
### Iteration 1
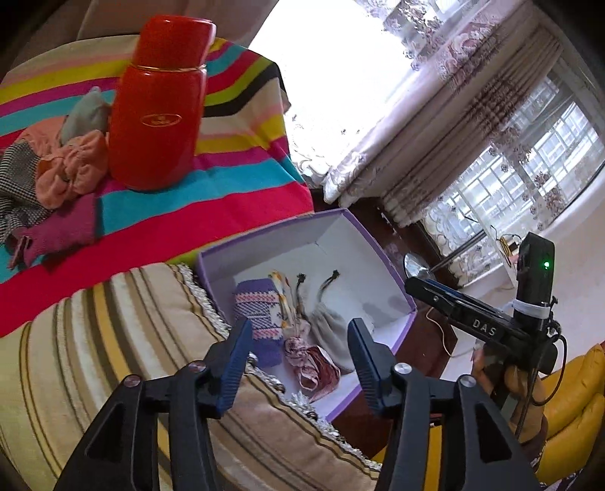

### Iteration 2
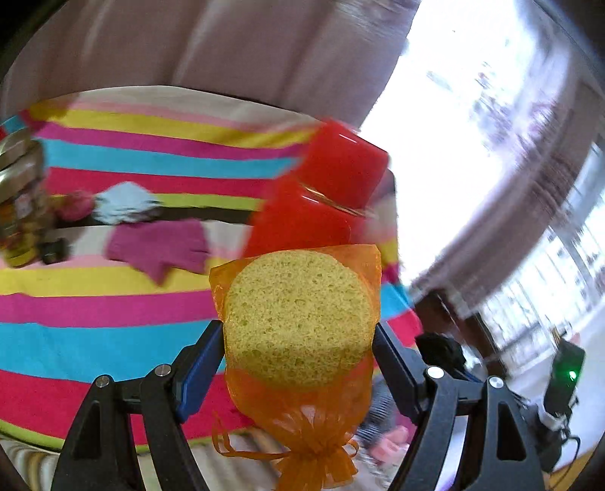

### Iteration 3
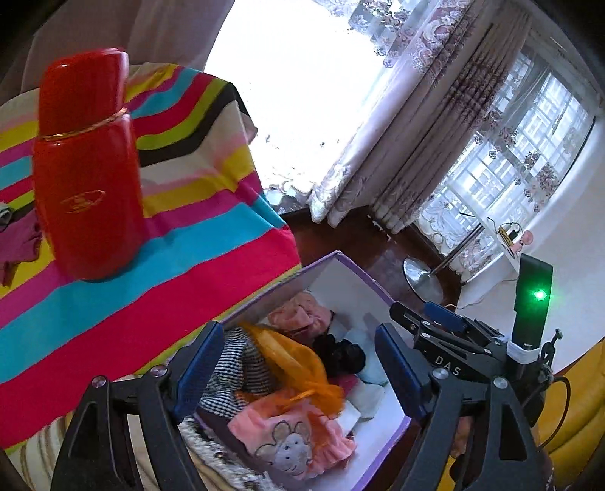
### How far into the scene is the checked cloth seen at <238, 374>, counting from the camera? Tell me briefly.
I'd estimate 20.4 centimetres.

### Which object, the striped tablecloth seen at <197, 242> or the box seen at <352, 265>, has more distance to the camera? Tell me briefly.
The more distant is the box.

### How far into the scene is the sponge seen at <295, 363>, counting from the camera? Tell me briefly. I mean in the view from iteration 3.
Roughly 23.5 centimetres.

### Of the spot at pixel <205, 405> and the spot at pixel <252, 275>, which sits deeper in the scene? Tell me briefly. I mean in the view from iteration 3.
I think the spot at pixel <252, 275>.

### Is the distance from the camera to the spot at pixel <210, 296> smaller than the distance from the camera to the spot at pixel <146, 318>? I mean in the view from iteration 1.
no

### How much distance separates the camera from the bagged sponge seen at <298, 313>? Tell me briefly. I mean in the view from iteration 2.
Roughly 10.1 centimetres.

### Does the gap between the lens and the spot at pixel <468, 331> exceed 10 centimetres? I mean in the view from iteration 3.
yes

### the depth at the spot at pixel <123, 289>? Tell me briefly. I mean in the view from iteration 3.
Its depth is about 20.6 centimetres.

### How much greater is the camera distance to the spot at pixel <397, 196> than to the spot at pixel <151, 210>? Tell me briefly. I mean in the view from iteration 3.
It's 125.9 centimetres farther away.

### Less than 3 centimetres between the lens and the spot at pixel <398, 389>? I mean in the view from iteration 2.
no

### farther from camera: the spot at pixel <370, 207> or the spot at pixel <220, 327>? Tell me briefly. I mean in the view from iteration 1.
The spot at pixel <370, 207>, I'd say.

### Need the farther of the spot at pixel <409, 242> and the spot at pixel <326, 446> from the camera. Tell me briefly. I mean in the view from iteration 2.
My answer is the spot at pixel <409, 242>.

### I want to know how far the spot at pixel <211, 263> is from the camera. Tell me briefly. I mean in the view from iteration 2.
About 30.8 centimetres.

